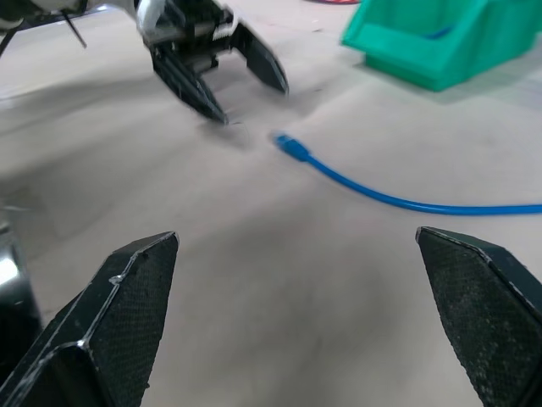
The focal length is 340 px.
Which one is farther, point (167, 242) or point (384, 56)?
point (384, 56)

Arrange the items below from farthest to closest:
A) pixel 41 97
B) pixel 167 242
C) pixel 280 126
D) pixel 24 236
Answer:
pixel 41 97 > pixel 280 126 > pixel 24 236 > pixel 167 242

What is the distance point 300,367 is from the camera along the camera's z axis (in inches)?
4.77

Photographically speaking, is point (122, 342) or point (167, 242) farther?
point (167, 242)

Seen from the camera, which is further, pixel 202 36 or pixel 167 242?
pixel 202 36

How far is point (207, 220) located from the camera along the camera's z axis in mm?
190

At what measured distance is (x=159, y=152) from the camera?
0.816 feet

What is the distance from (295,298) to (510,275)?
0.090 metres

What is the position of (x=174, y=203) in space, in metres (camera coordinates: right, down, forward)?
(-0.057, 0.000, 0.205)

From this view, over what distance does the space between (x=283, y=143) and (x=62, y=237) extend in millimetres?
150

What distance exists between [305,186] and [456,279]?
126mm

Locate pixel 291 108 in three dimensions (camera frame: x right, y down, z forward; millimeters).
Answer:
(21, -78, 276)

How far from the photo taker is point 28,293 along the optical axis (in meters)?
0.172

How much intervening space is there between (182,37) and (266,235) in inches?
6.62

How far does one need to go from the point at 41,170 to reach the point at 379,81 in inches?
11.34

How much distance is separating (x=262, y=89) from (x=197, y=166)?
4.71 inches

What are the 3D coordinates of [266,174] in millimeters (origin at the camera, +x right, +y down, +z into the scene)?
(0, -19, 215)

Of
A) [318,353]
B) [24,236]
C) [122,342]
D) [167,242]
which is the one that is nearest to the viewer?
[122,342]

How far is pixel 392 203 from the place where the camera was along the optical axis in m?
0.181

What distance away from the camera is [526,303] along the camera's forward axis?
0.060 meters

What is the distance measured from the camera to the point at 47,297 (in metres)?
0.165

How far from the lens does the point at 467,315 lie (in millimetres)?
76

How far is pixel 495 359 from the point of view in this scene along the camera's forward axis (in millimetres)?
66
